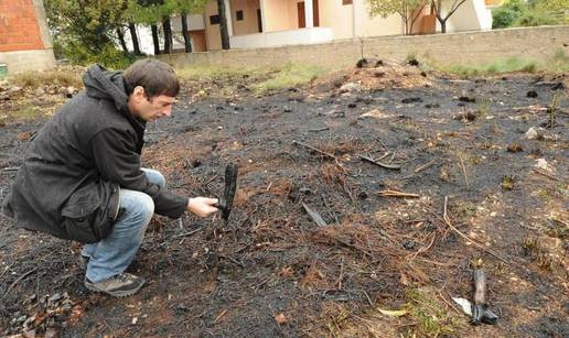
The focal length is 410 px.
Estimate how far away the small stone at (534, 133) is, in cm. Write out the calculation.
Endpoints: (524, 133), (543, 133)
Physical size: about 18.4 cm
Apparent size = 543 - 524 = 19 px
Depth = focal length * physical size / apparent size = 410 * 18.4 / 19 = 397.1 cm
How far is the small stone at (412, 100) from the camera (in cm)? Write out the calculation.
Endpoints: (401, 101), (421, 99)
Physical size: about 30.0 cm
Apparent size = sqrt((421 - 401)^2 + (101 - 99)^2) = 20 px
Depth = focal length * physical size / apparent size = 410 * 30.0 / 20 = 615.0 cm
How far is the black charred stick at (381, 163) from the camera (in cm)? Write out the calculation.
Endpoints: (358, 157), (400, 169)
Physical size: about 36.9 cm
Apparent size = sqrt((400 - 358)^2 + (169 - 157)^2) = 44 px
Depth = focal length * physical size / apparent size = 410 * 36.9 / 44 = 343.8 cm
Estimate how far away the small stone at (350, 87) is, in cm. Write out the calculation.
Endpoints: (339, 88), (361, 86)
Physical size: about 38.6 cm
Apparent size = sqrt((361 - 339)^2 + (88 - 86)^2) = 22 px
Depth = focal length * physical size / apparent size = 410 * 38.6 / 22 = 719.4 cm
